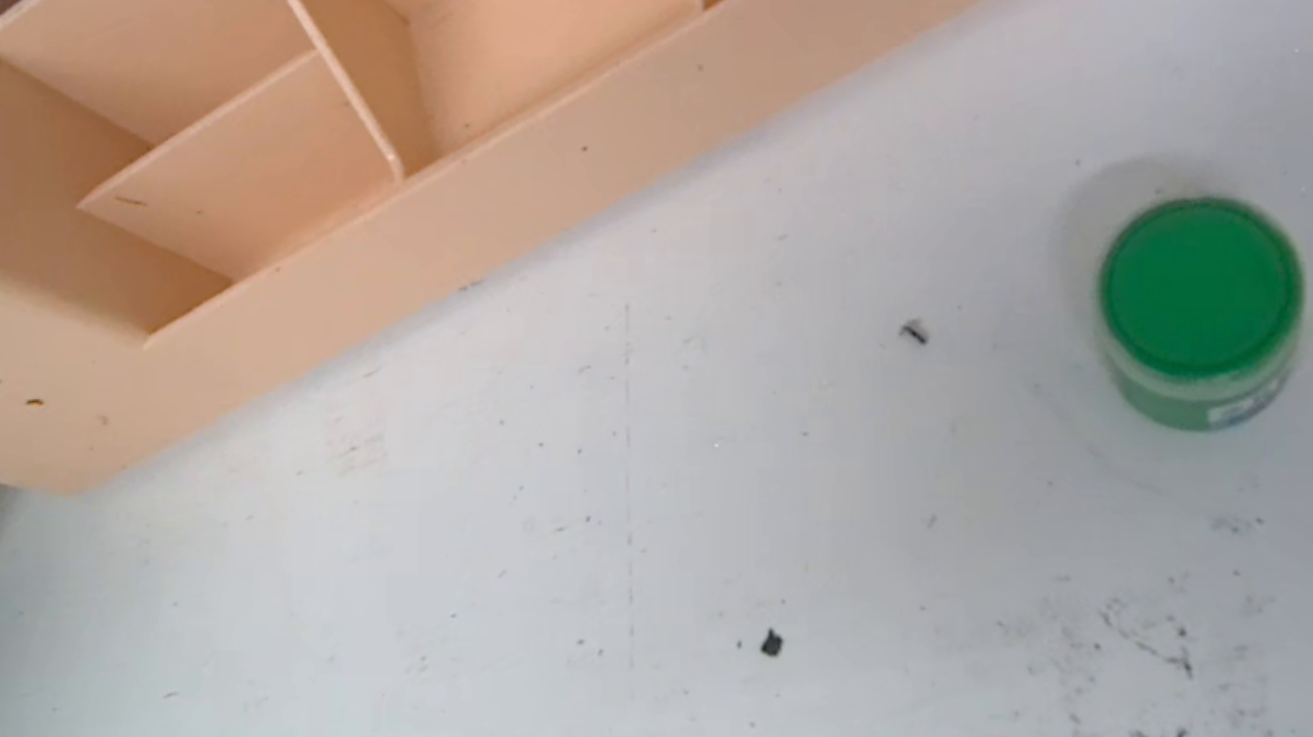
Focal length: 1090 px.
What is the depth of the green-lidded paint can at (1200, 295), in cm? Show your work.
Real span ≈ 3.8 cm
Endpoints: (1200, 199), (1200, 429)
Span in pixels = 429 - 199 = 230 px
Distance from the camera = focal length * real span / span in pixels = 1090 * 3.8 / 230 = 18.0 cm
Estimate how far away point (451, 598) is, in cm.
27.1
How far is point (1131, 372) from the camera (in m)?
0.194
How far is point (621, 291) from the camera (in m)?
0.276
